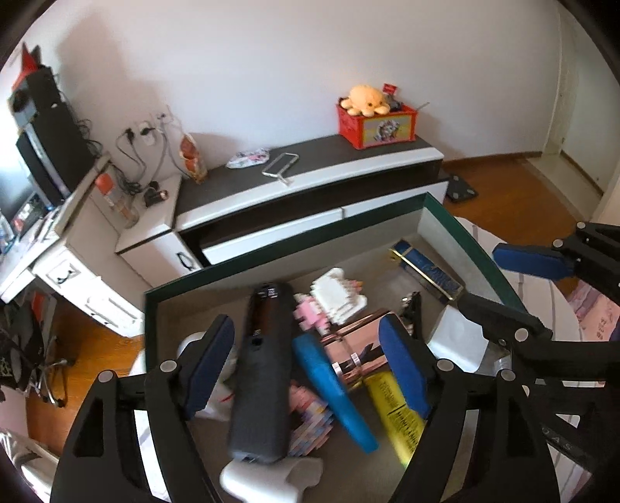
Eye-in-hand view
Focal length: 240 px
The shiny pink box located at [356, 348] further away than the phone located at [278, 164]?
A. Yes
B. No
B
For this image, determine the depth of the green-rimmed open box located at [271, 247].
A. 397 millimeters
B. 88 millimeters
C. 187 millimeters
C
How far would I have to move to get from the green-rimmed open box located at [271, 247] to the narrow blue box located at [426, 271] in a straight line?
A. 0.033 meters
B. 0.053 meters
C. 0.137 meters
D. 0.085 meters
C
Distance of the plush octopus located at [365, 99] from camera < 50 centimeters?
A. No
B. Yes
A
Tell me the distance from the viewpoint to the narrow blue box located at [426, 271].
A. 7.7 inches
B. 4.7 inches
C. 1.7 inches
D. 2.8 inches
A
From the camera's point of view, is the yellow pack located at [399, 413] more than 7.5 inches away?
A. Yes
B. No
B
